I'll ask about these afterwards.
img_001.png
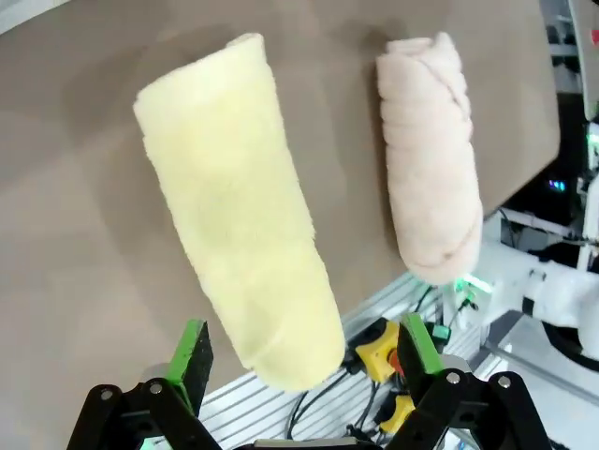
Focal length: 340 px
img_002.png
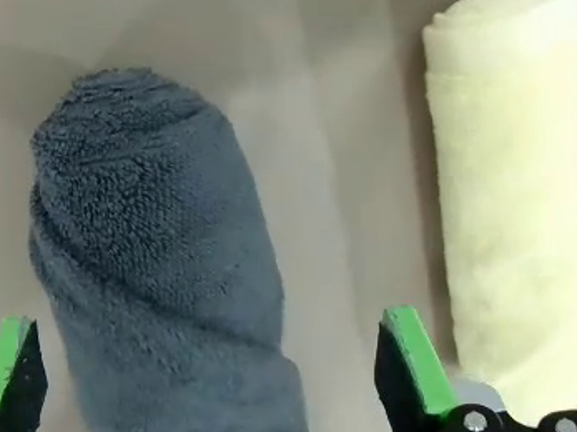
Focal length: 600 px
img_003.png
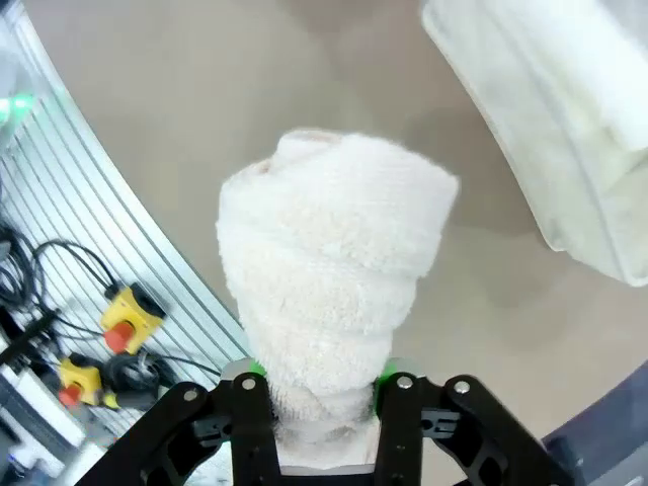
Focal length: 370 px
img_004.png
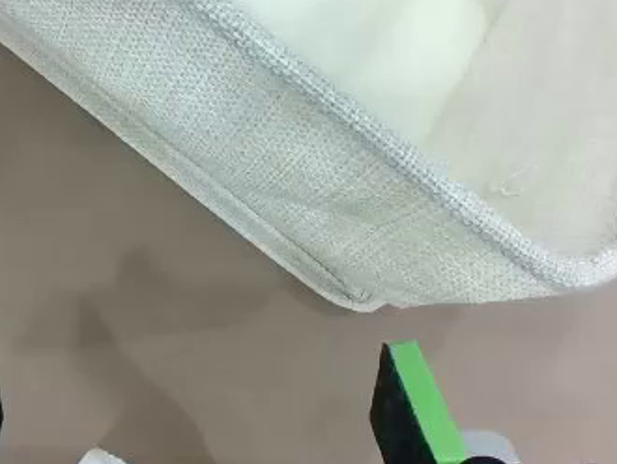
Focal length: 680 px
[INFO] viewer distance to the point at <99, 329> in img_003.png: 56cm
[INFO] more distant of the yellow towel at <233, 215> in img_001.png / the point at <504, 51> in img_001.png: The point at <504, 51> in img_001.png
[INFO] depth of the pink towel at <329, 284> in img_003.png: 10cm
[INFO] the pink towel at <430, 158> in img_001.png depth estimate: 25cm
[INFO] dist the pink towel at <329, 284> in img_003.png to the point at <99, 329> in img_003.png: 62cm
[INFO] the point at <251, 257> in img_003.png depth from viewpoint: 11cm
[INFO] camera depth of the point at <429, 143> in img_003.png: 31cm
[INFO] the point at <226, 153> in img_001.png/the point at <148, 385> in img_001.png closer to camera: The point at <148, 385> in img_001.png
